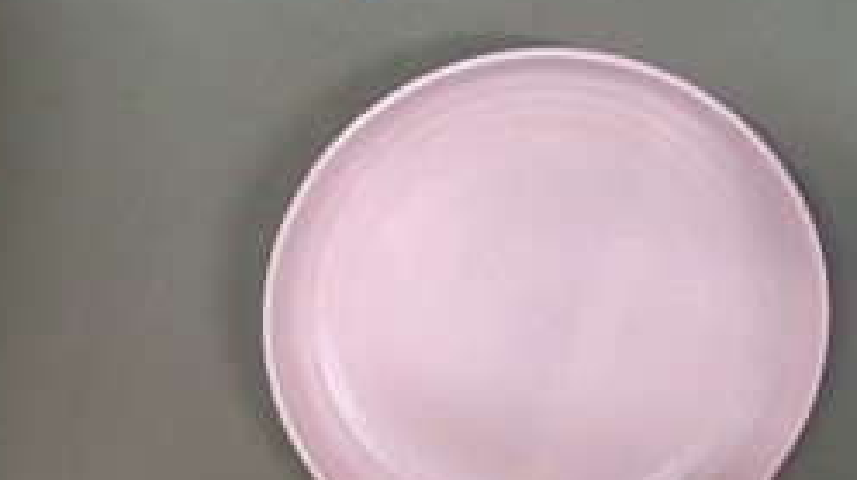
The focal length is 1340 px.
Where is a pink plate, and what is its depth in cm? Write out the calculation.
Pixel: (551, 288)
Opposite edges: (264, 317), (827, 317)
Size in the image = 827 - 264 = 563 px
True size: about 20.2 cm
Depth = focal length * true size / size in the image = 1340 * 20.2 / 563 = 48.1 cm
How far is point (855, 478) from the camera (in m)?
0.509
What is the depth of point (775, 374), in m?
0.487
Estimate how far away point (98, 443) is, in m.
0.533
